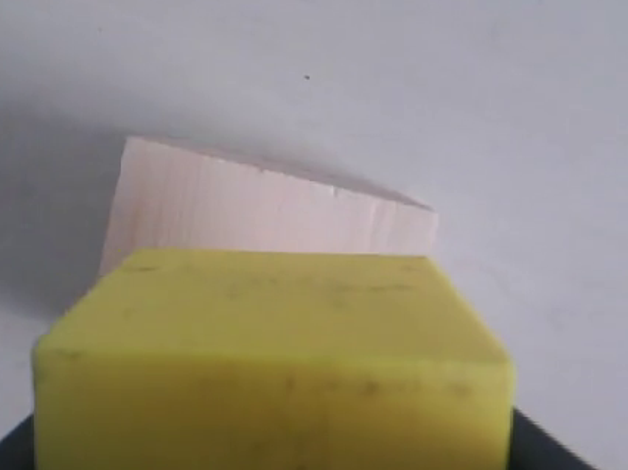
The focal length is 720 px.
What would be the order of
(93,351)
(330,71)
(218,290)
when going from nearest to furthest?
(93,351) < (218,290) < (330,71)

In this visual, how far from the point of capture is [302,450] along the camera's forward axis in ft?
0.283

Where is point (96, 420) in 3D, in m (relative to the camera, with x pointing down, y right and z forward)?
(0.022, -0.026, 0.085)

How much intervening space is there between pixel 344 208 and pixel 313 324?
0.089 metres

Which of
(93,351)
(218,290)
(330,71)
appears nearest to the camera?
(93,351)

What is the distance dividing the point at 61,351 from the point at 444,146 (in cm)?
19.8

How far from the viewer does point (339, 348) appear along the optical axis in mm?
89

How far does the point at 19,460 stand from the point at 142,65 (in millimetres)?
197

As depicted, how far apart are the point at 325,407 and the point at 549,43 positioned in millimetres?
207

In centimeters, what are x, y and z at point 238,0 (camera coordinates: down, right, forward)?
(-8.3, -2.7, 25.9)

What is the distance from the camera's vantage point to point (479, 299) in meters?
0.266

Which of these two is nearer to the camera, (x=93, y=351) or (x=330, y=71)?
(x=93, y=351)

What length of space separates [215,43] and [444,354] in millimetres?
197

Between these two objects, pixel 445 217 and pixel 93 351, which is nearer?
pixel 93 351

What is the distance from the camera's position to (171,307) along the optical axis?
103 millimetres

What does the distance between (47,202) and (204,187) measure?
111 millimetres

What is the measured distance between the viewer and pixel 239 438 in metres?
0.086

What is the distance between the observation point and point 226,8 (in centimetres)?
25.9

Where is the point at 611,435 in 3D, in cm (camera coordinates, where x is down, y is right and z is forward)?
(7.2, 10.5, 26.9)

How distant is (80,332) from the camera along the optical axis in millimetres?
89

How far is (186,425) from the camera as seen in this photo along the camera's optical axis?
3.35 inches

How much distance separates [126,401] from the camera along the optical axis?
0.278ft

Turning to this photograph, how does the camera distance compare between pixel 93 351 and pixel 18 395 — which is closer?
pixel 93 351
